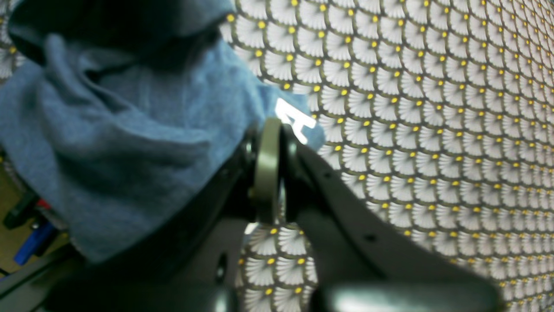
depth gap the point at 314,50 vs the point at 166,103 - 8.4cm
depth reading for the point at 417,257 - 5.2cm
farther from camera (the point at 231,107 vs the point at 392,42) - the point at 392,42
